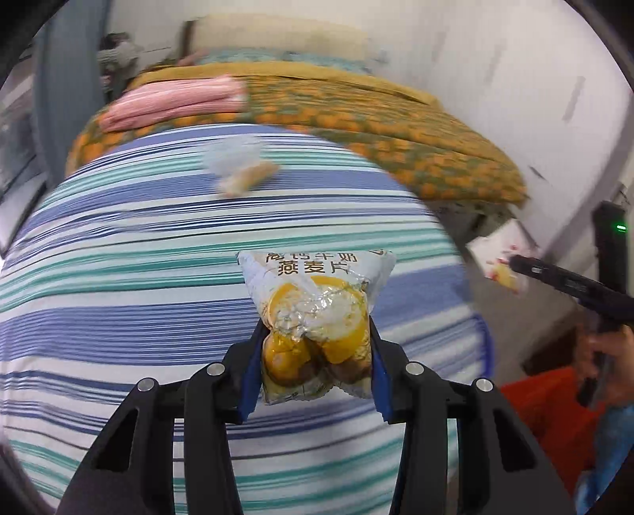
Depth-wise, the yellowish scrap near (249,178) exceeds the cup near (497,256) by 2.3 inches.
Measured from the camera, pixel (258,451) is 4.6 inches away.
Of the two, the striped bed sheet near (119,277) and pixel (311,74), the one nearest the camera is the striped bed sheet near (119,277).
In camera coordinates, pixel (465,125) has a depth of 41.1 inches.
